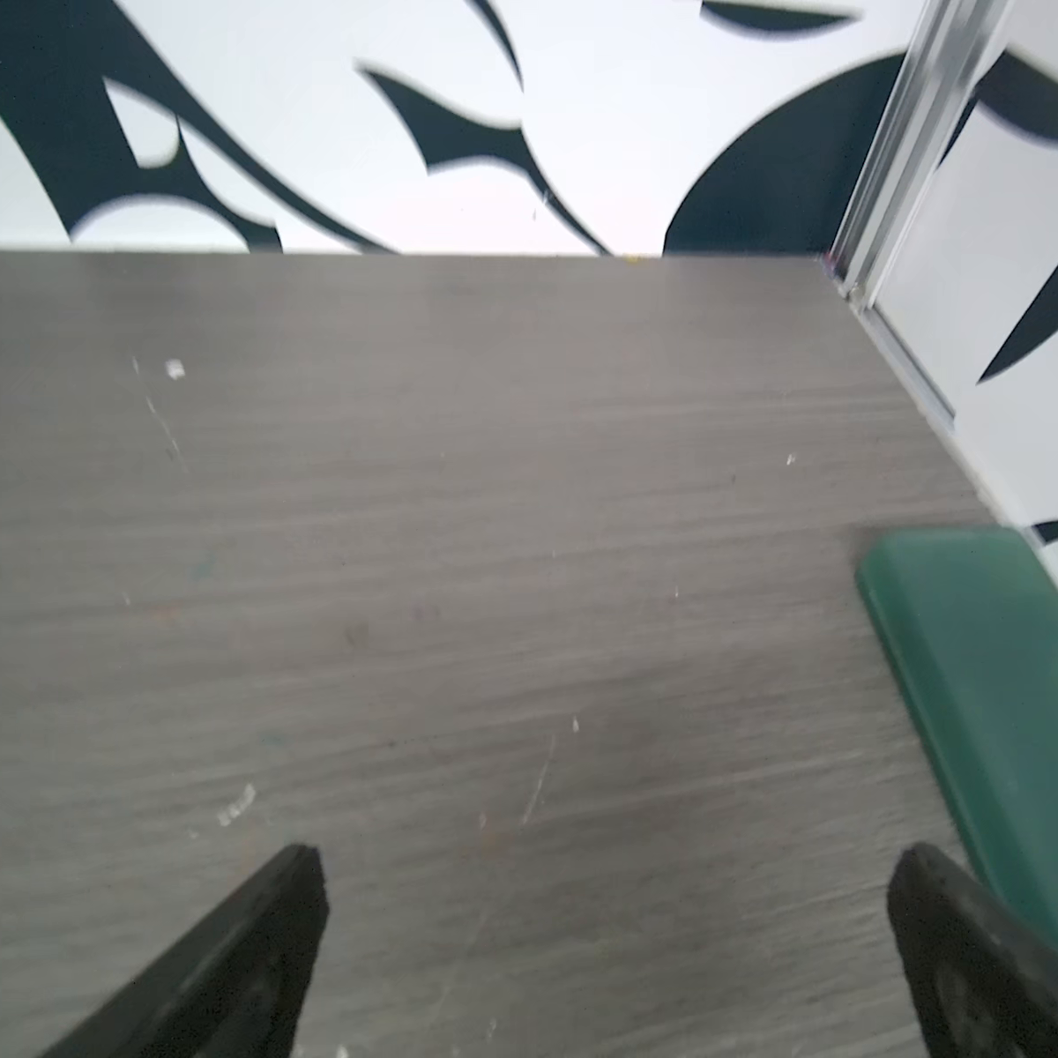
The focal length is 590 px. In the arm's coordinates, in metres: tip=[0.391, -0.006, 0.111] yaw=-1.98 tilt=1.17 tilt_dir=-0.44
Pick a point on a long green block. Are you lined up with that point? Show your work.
Long green block: at (1033, 722)
Spot straight below the gripper: (582, 963)
Gap right in the picture ~ 0.152 m
Gap up in the picture ~ 0.062 m
Picture right, in the arm's axes = (cos(yaw), sin(yaw)) = (cos(-1.98), sin(-1.98)) = (-0.398, -0.917)
Picture up, in the arm's axes = (-sin(yaw), cos(yaw)) = (0.917, -0.398)
Move = gap right * picture right + gap up * picture up = 0.152 * (-0.398, -0.917) + 0.062 * (0.917, -0.398) = (-0.004, -0.164) m
New position = tip + move = (0.391, -0.006) + (-0.004, -0.164) = (0.387, -0.170) m
Distance to move = sqrt((-0.004)**2 + (-0.164)**2) = 0.164 m
Lined up (within 0.02 m)? 0.164 >= 0.02, so no
